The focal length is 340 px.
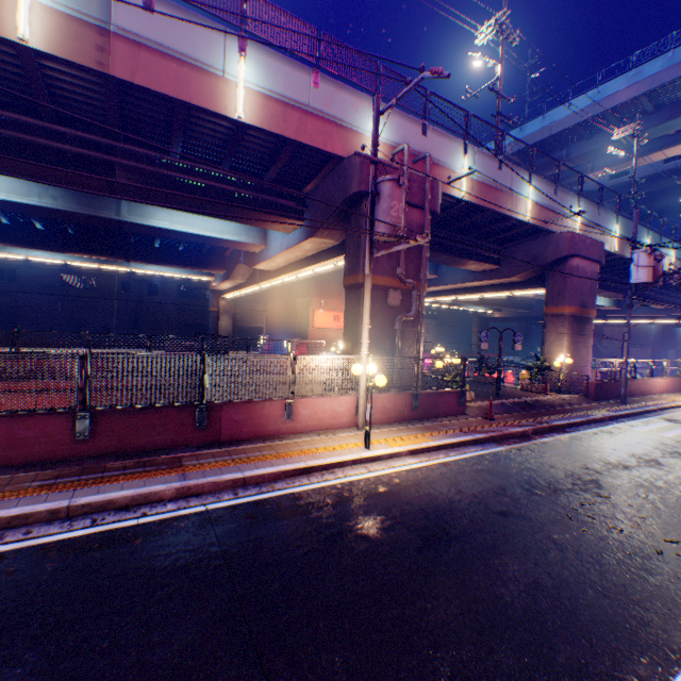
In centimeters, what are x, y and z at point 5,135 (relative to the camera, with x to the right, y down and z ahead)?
(-1003, -614, 1020)

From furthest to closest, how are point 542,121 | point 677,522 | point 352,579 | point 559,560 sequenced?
point 542,121 → point 677,522 → point 559,560 → point 352,579

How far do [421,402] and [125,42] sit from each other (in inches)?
532

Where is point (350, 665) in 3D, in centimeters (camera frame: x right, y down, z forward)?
(10, 308, 322)

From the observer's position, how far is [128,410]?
752 cm

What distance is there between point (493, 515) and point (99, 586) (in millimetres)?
5984

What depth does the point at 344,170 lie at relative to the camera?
12.5 m

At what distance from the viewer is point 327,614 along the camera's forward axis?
379 centimetres

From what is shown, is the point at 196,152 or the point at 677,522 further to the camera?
the point at 196,152

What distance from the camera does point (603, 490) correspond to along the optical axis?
7461 mm

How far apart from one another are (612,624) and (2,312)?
53830 millimetres

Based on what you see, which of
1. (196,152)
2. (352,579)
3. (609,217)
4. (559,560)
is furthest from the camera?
(609,217)

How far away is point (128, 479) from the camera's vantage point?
6348mm

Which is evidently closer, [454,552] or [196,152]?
[454,552]

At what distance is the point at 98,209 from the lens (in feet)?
52.6

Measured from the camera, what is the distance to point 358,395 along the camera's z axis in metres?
10.5

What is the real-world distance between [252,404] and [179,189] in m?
9.19

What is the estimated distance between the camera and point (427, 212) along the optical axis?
43.3 ft

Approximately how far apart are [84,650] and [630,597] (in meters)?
6.18

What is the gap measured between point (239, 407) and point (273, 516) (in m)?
3.59

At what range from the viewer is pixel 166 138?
11.9 metres

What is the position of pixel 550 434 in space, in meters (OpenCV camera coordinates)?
(7.24, 3.25, 11.73)
